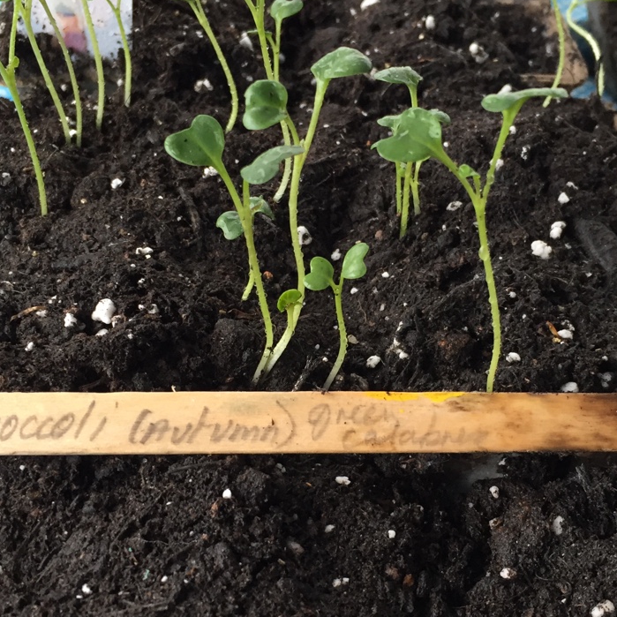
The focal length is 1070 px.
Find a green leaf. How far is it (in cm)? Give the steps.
Position in the image: (519, 98)
Edge pixels: (481, 105), (565, 90)
Span in the image = √((565 - 481)² + (105 - 90)²) = 85 px
Physical span ≈ 1.4 cm
Distance from the camera = focal length · physical span / span in the image = 1070 · 1.4 / 85 = 17.6 cm
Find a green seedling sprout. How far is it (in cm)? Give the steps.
Position in the image: (431, 146)
Edge pixels: (439, 111), (492, 389)
Span in the image = √((492 - 439)² + (389 - 111)²) = 283 px
Physical span ≈ 4.8 cm
Distance from the camera = focal length · physical span / span in the image = 1070 · 4.8 / 283 = 18.1 cm
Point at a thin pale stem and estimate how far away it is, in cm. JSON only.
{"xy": [19, 114], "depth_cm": 23.2}
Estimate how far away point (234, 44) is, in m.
0.29
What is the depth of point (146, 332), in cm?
21.3
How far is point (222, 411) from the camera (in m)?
0.20
